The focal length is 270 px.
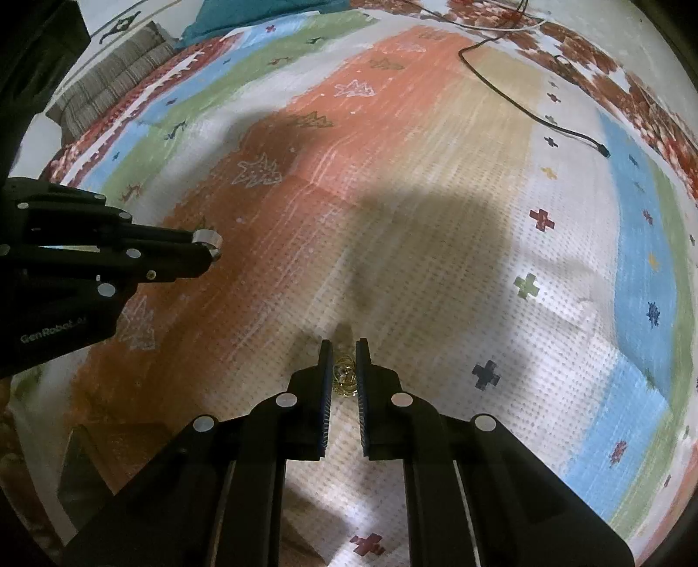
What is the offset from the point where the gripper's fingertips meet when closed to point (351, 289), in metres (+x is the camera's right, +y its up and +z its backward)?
(0.001, 0.035, -0.013)

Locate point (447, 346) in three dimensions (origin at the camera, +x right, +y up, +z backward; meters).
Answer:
(0.050, -0.031, -0.127)

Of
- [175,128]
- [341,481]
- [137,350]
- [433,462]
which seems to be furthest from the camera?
[175,128]

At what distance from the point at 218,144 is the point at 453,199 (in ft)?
0.635

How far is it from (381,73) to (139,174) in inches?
10.70

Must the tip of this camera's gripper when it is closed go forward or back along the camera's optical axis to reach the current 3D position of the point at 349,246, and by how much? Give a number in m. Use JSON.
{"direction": "forward", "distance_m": 0.021}

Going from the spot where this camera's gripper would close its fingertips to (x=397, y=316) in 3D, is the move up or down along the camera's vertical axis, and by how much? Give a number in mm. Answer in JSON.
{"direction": "up", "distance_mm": 21}

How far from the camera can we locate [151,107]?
25.8 cm

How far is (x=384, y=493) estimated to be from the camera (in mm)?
104

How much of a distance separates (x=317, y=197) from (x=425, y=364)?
117 mm

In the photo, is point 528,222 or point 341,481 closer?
point 341,481

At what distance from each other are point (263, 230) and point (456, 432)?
0.480ft

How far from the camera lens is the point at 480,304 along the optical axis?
132mm

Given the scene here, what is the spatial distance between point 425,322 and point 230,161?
182 millimetres

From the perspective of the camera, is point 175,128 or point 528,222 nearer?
point 528,222

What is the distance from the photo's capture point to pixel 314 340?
13.4cm

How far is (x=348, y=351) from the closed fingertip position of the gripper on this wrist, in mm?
5

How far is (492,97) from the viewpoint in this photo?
19.3 centimetres

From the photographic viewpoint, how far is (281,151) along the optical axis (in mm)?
178

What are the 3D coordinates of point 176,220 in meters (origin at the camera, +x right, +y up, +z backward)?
(-0.127, 0.048, -0.164)

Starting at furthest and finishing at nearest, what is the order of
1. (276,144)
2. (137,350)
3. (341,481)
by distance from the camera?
(276,144) → (137,350) → (341,481)

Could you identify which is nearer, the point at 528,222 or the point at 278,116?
the point at 528,222

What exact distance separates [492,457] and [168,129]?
0.371m

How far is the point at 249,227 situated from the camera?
159 mm

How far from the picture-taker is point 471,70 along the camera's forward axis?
0.693 feet

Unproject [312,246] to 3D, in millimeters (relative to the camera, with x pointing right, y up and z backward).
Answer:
(-21, 23, -153)

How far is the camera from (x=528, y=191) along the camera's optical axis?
15.3 centimetres
